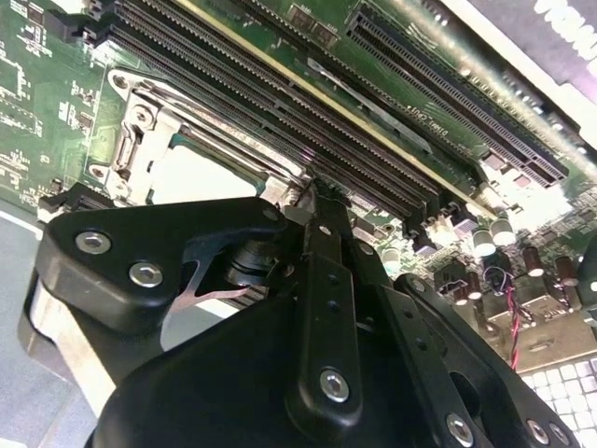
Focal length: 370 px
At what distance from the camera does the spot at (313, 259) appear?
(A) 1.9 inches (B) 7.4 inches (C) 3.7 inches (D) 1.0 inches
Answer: (C)
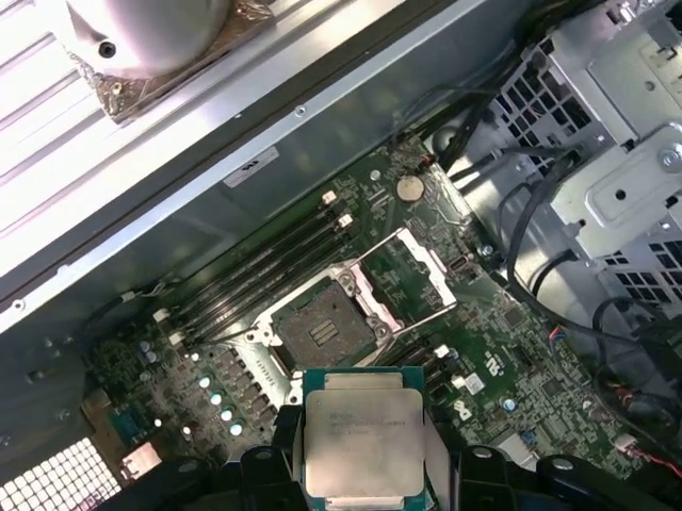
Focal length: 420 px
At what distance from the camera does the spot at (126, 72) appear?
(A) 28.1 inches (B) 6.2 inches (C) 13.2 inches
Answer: (C)
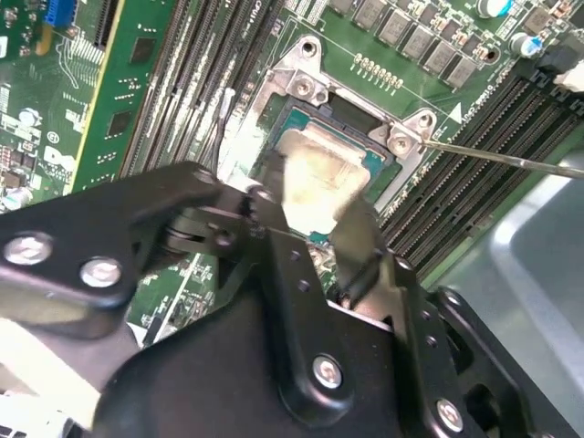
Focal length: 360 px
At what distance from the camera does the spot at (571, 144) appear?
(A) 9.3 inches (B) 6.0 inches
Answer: (B)
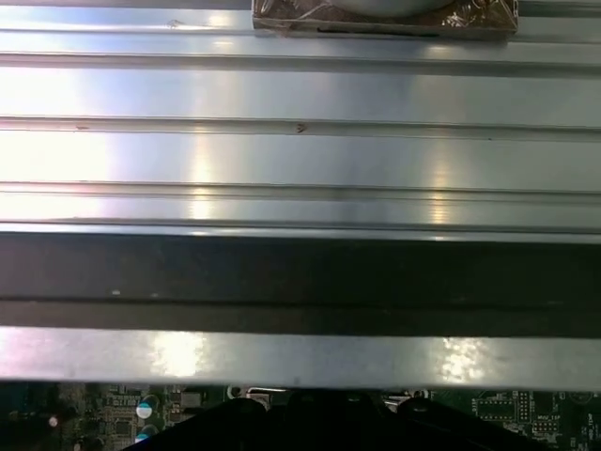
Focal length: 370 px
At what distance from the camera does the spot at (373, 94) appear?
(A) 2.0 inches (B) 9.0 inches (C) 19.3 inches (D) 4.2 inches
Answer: (B)
